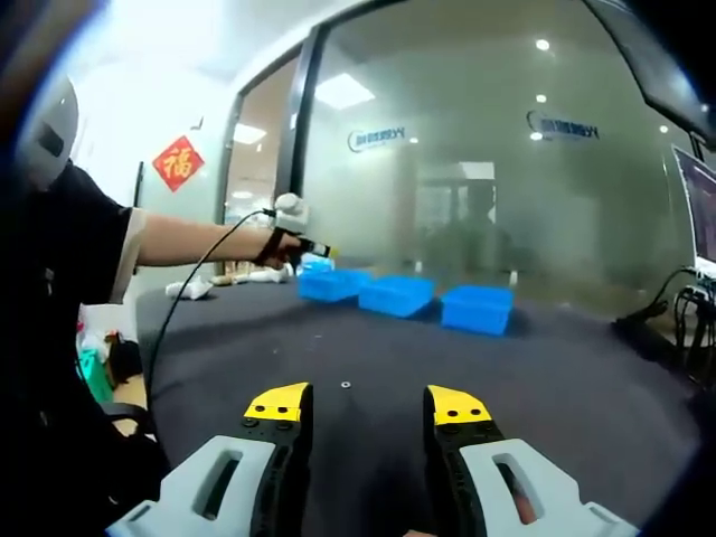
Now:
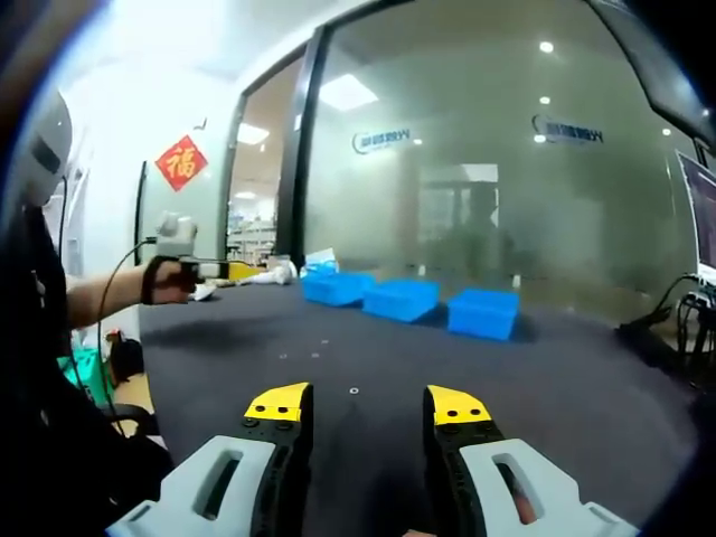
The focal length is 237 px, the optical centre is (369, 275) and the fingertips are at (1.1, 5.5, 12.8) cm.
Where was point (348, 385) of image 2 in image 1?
[341, 380]
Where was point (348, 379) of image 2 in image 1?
[343, 376]
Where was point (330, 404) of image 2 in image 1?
[328, 402]
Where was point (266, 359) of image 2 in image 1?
[264, 358]
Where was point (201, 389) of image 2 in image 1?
[200, 389]
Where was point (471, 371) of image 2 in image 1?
[467, 368]
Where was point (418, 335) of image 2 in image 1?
[413, 330]
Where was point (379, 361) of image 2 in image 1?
[374, 357]
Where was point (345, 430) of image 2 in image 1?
[342, 427]
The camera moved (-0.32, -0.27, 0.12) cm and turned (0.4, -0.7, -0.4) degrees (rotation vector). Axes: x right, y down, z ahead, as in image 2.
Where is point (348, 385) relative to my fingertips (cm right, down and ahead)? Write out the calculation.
Match in image 1: (341, 380)
Lens distortion: small
Corrected for the turn = (341, 380) rotated by (-0.4, 0.7, 0.4) degrees = (343, 382)
Disparity in x = 343 - 348 = -5 px, too small to triangulate
Estimated depth: about 22.5 cm
Right of the camera: about -2.2 cm
Down from the camera: about 11.3 cm
From the fingertips = (right, down, depth) - fingertips = (-2.2, 11.3, 22.5) - (1.1, 5.5, 12.8) = (-3.3, 5.8, 9.7) cm
If I closed now, would that point be between the fingertips? no
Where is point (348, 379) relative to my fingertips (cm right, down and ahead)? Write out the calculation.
Match in image 1: (343, 376)
Lens distortion: small
Corrected for the turn = (343, 376) rotated by (-0.4, 0.7, 0.4) degrees = (345, 378)
Disparity in x = 345 - 348 = -3 px, too small to triangulate
Estimated depth: about 23.5 cm
Right of the camera: about -2.2 cm
Down from the camera: about 11.1 cm
From the fingertips = (right, down, depth) - fingertips = (-2.2, 11.1, 23.5) - (1.1, 5.5, 12.8) = (-3.3, 5.6, 10.7) cm
If I closed now, would that point be between the fingertips? no
